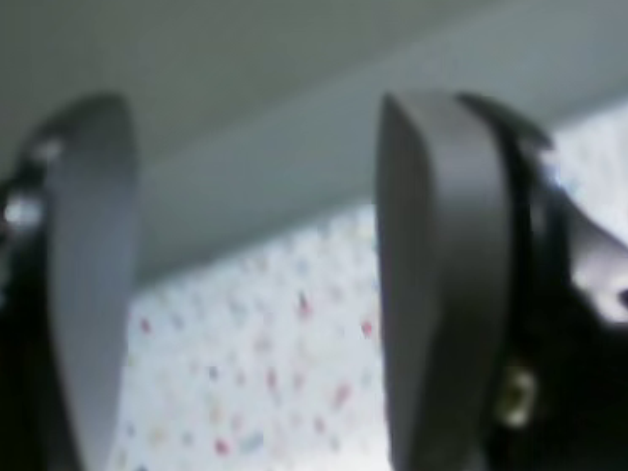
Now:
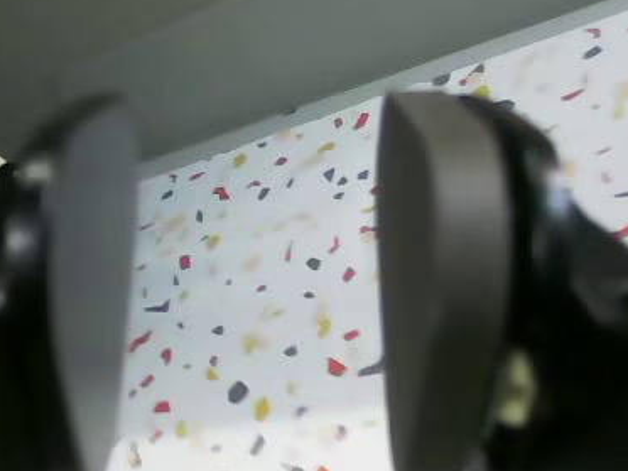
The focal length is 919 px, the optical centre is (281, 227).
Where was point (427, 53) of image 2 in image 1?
[315, 212]
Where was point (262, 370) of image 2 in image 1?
[161, 456]
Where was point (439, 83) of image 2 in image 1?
[324, 231]
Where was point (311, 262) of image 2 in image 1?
[211, 371]
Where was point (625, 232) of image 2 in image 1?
hidden
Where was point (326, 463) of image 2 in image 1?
out of view
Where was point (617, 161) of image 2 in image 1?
hidden
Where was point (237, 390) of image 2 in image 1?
out of view
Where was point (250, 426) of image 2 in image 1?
out of view
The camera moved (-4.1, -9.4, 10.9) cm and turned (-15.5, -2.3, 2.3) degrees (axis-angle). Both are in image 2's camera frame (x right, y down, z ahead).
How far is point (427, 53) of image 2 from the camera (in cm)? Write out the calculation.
In image 1: (315, 212)
Lens distortion: small
With the camera's turn undone = (315, 212) rotated by (15.5, 2.3, -2.3) degrees = (349, -47)
Parallax in y = -47 − 53 = -100 px
Pixels from centre = -47 − 227 = -274 px
Depth = (focal length × move down − pixels from centre × move ahead) / parallax = (919 × (-9.4) − (-274) × 10.9) / (-100) = (-8638.6 − (-2986.6)) / (-100) = -5652 / (-100) = 56.5 cm
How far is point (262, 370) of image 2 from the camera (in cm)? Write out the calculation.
In image 1: (161, 456)
Lens distortion: small
With the camera's turn undone = (161, 456) rotated by (15.5, 2.3, -2.3) degrees = (206, 206)
Parallax in y = 206 − 370 = -164 px
Pixels from centre = 206 − 227 = -21 px
Depth = (focal length × move down − pixels from centre × move ahead) / parallax = (919 × (-9.4) − (-21) × 10.9) / (-164) = (-8638.6 − (-228.9)) / (-164) = -8409.7 / (-164) = 51.3 cm
